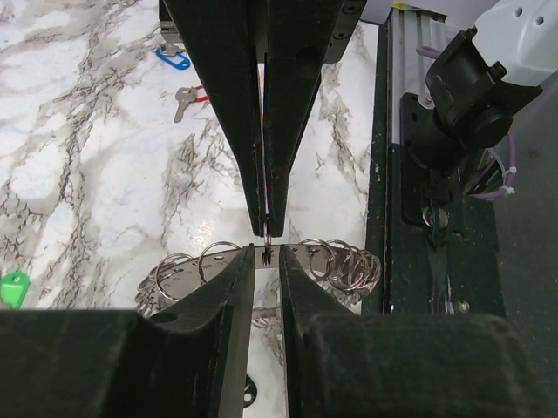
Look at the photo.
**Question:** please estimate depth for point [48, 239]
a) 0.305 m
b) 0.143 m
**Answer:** a

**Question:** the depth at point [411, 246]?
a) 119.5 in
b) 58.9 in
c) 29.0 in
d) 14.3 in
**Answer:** d

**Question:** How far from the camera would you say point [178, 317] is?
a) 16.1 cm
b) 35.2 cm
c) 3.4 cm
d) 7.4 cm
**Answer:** d

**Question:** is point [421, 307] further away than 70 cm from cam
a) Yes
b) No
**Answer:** b

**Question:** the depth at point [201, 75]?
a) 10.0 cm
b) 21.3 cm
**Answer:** a

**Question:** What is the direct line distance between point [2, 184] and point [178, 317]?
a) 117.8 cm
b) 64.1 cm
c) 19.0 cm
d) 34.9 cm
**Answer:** d

